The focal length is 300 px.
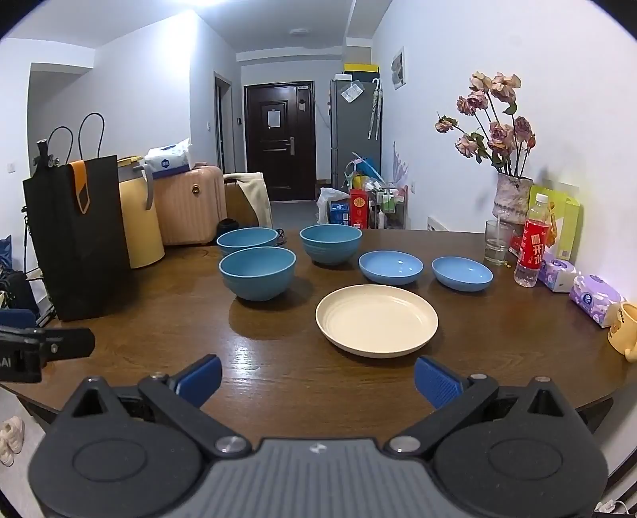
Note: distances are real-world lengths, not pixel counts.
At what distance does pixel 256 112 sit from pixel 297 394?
510.6 centimetres

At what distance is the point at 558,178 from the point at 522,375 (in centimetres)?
65.3

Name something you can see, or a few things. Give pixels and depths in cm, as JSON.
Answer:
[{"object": "cream plate", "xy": [376, 319], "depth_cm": 49.2}]

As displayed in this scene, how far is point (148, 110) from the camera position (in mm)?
2257

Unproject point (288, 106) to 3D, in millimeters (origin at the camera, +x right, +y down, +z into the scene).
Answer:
(-517, -3010, 4267)

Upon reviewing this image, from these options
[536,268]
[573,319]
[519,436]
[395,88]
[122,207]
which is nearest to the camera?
[519,436]

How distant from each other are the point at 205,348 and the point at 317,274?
313 millimetres

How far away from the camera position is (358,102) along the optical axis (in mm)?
2790

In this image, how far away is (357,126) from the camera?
9.625 ft

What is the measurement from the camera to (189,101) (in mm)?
2325

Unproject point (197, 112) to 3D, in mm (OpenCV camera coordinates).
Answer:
(-1311, -1879, 2574)

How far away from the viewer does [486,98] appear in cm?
60.3

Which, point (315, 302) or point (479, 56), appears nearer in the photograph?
point (315, 302)

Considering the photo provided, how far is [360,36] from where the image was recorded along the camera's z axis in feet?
8.96

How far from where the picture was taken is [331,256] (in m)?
0.67

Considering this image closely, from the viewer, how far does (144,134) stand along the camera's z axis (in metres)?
2.38

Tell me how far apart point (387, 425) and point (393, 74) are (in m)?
2.80

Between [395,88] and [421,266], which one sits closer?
[421,266]
